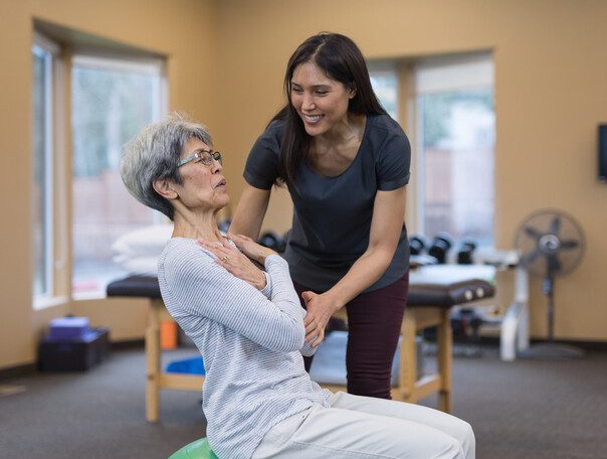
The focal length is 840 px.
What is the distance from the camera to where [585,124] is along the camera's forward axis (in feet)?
17.9

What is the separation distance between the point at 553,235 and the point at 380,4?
2029 mm

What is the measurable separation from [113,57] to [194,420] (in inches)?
118

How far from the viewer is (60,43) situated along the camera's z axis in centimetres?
540

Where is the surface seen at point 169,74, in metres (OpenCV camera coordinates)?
(-0.93, -1.07, 5.85)

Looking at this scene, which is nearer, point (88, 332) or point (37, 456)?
point (37, 456)

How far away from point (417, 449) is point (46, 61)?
4543 mm

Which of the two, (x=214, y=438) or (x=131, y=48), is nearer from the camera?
(x=214, y=438)

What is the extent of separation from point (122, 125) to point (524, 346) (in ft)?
10.1

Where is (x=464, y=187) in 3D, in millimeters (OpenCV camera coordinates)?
(1169, -302, 6112)

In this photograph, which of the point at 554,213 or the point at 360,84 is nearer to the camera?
the point at 360,84

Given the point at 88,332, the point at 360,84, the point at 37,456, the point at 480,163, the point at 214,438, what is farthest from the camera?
the point at 480,163

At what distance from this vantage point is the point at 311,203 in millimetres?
1936

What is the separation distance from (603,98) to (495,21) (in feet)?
2.86

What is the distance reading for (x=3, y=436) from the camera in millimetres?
3324

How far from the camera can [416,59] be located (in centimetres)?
606

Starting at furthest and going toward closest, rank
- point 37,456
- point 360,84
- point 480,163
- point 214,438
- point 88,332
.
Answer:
point 480,163
point 88,332
point 37,456
point 360,84
point 214,438

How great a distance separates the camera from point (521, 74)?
5587mm

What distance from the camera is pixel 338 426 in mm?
1444

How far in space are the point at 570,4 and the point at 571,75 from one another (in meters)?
0.46

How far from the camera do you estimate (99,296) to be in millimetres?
5599

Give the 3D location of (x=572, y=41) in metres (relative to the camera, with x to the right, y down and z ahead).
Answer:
(1.74, -1.22, 5.47)

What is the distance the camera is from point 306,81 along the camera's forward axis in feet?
5.78
